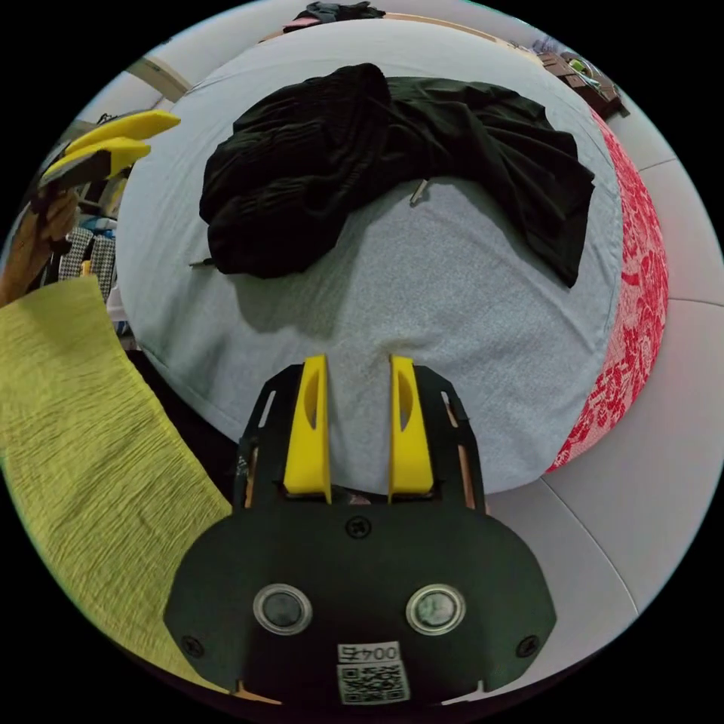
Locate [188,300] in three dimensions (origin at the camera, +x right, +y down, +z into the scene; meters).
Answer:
(-0.331, -0.131, 0.319)

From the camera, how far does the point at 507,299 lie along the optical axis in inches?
10.67

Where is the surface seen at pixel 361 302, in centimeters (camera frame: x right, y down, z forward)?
(0.3, -9.4, 29.3)

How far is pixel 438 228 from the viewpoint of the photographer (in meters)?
0.261

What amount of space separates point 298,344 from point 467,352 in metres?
0.255

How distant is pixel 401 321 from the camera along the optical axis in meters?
0.293

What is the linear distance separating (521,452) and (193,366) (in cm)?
65.8

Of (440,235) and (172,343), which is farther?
(172,343)

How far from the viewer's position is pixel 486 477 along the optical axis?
0.328m

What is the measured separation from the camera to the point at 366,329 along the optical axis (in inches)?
11.80

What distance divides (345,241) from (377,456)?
34.2 centimetres

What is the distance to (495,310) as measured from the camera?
276mm

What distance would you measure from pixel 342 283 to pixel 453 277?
162mm

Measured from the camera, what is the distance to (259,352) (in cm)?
32.1

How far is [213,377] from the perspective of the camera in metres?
0.341

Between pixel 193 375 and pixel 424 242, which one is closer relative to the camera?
pixel 424 242

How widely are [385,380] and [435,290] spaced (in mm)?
150

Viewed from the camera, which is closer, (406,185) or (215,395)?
(406,185)

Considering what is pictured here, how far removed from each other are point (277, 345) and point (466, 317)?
29.0 cm

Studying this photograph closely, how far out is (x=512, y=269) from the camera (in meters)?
0.260

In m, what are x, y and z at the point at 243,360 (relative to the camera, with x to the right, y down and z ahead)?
(-0.195, -0.012, 0.327)
